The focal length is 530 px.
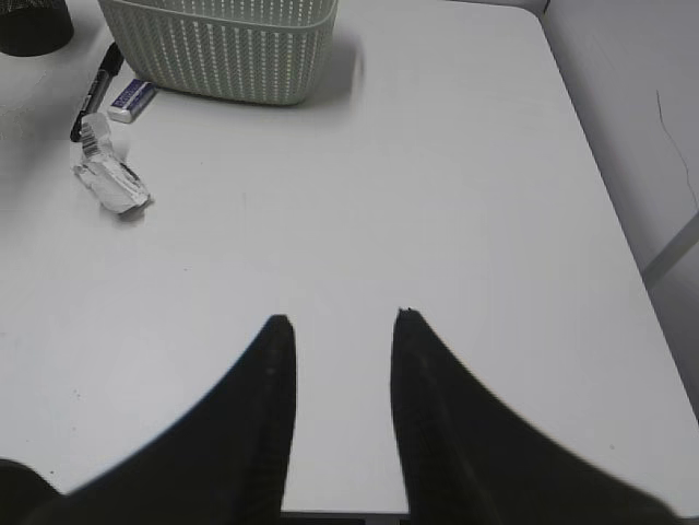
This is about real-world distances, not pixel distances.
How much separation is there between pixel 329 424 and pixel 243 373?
0.855ft

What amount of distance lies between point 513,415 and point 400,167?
40.9 centimetres

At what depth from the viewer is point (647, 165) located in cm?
48.5

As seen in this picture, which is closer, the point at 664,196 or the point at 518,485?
the point at 518,485

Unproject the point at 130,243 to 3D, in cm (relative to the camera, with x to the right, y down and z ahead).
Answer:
(-16.5, 0.1, 40.3)

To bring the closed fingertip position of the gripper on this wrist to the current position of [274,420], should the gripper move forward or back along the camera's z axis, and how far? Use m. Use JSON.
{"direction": "back", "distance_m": 0.032}

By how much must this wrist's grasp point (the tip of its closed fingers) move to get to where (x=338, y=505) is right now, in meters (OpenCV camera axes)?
(-0.007, 0.125, 0.187)

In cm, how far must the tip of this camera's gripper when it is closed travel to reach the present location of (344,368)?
24.4

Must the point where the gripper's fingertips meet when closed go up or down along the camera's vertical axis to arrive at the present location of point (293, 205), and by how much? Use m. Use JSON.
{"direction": "up", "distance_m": 0.055}

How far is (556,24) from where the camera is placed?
66.2cm

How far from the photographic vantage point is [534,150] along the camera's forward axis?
510 mm

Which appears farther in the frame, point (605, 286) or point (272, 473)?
point (605, 286)

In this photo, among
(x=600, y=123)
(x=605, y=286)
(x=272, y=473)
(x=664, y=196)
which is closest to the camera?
(x=272, y=473)

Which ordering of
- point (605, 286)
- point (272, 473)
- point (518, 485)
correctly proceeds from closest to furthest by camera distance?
point (518, 485), point (272, 473), point (605, 286)

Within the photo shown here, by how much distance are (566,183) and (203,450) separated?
0.475 meters

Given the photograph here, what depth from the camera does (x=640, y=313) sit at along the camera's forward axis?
16.09 inches

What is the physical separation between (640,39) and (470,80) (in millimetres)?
162

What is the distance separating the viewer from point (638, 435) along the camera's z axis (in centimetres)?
35.0

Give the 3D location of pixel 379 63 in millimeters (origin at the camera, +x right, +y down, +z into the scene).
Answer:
(29, -189, 572)

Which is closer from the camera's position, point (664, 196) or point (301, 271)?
point (301, 271)

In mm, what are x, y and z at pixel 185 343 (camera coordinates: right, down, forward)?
(-111, 68, 357)

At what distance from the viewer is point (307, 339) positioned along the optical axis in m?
0.368

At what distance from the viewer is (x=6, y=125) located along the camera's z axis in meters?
0.466

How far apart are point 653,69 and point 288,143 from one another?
342 millimetres

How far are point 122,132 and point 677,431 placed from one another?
1.590 ft

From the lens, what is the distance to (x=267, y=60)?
1.524 ft

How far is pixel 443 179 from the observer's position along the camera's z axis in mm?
475
